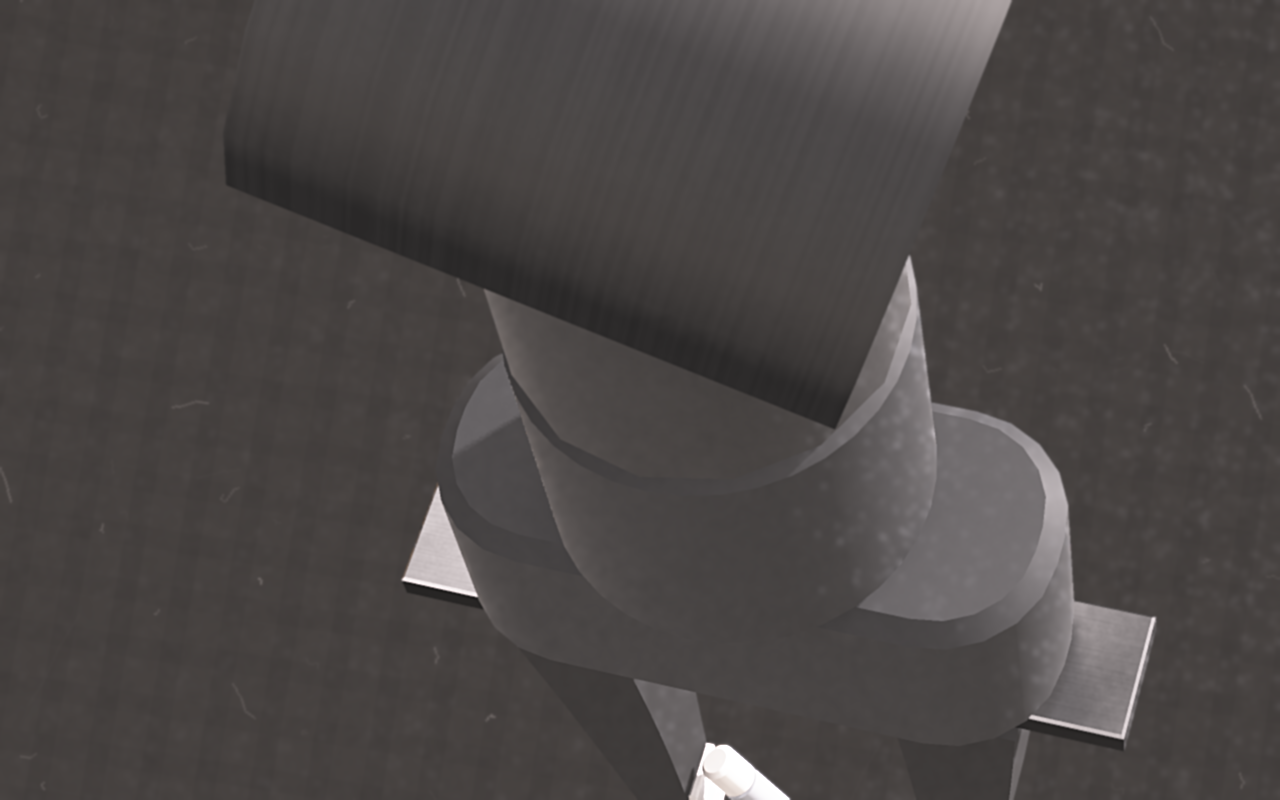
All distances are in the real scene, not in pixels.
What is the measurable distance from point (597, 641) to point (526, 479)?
0.034 m

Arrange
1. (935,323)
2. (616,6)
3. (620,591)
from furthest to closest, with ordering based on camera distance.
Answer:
(935,323) > (620,591) > (616,6)

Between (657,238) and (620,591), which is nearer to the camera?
(657,238)

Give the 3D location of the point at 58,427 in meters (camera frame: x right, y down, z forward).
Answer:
(-0.253, 0.012, 1.558)

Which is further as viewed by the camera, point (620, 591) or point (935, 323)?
point (935, 323)

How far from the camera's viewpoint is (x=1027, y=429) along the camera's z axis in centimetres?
155.9

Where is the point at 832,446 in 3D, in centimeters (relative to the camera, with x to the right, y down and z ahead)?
(2.8, 0.7, 52.7)

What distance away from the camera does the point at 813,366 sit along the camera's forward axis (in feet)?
1.495

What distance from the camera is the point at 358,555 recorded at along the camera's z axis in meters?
1.552

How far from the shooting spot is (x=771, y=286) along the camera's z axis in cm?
44.9

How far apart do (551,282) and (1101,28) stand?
1145 millimetres

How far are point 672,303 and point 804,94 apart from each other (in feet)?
0.114

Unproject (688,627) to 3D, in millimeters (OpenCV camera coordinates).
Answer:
(8, 36, 566)

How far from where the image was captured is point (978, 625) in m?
0.569

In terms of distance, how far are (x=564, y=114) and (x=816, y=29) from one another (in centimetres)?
3.3

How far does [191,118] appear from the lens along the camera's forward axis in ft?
5.162

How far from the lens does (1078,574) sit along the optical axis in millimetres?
1552

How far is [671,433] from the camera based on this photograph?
513 mm

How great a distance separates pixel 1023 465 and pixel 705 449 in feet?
0.275

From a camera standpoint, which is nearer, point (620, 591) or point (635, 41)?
point (635, 41)

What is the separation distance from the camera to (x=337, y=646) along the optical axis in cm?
154.8

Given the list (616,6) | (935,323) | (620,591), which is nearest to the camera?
(616,6)
